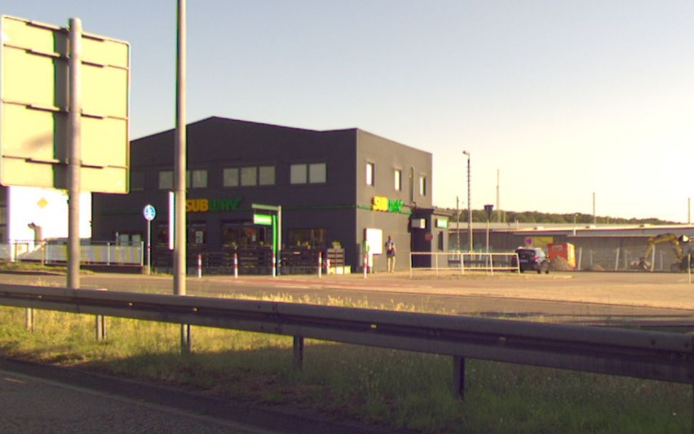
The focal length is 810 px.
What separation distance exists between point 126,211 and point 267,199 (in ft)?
32.1

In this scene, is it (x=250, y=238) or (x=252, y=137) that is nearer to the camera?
(x=252, y=137)

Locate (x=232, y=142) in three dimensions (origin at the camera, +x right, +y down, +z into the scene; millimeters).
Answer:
(-6186, -4005, 46098)

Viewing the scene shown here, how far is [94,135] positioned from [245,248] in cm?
3499

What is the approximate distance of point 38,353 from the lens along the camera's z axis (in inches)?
390

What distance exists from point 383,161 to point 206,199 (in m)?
10.2

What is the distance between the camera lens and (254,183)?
45383 mm

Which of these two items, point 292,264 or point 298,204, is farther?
point 298,204

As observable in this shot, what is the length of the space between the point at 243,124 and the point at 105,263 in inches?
466

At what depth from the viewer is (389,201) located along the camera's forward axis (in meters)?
45.8

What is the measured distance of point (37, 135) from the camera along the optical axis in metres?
16.1

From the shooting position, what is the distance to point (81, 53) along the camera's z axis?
1668 centimetres

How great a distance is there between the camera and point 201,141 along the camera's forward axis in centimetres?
4716

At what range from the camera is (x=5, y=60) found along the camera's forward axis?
51.3ft

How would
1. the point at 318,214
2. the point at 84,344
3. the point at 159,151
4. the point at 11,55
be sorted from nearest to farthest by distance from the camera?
1. the point at 84,344
2. the point at 11,55
3. the point at 318,214
4. the point at 159,151

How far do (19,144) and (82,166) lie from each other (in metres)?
1.22

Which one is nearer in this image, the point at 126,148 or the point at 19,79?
the point at 19,79

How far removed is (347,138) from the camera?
4267 cm

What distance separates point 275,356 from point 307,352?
1.06 metres

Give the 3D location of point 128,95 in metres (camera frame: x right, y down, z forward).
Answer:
(-4.45, -2.43, 17.41)

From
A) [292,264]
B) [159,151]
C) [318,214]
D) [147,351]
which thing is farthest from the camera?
[159,151]

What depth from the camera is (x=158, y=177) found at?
48481mm

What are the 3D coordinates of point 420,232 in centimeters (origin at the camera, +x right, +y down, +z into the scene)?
(446, 91, 4880)
